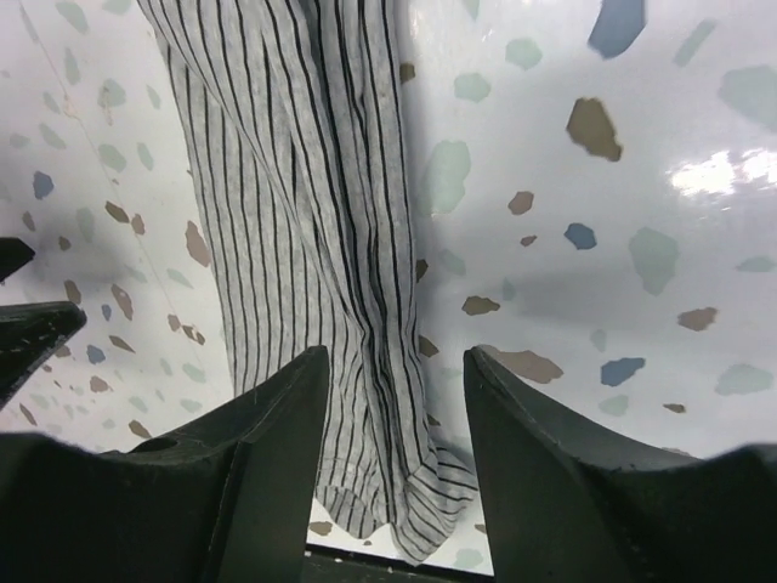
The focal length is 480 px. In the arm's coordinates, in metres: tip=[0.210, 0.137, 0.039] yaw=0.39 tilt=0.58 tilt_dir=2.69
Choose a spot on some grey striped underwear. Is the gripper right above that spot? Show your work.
Grey striped underwear: at (287, 85)
Spot straight below the gripper: (431, 310)
Offset right in the image ≈ -0.034 m
Offset up in the image ≈ 0.077 m
Image right, in the arm's axes = (cos(yaw), sin(yaw)) = (cos(0.39), sin(0.39)) = (0.925, 0.380)
Image up, in the arm's axes = (-sin(yaw), cos(yaw)) = (-0.380, 0.925)
Move = offset right × image right + offset up × image up = -0.034 × (0.925, 0.380) + 0.077 × (-0.380, 0.925) = (-0.061, 0.058) m
Target = tip + move = (0.210, 0.137) + (-0.061, 0.058) = (0.149, 0.195) m
Distance to move = √((-0.061)² + 0.058²) = 0.084 m
Lined up (within 0.02 m)? 0.084 ≥ 0.02, so no
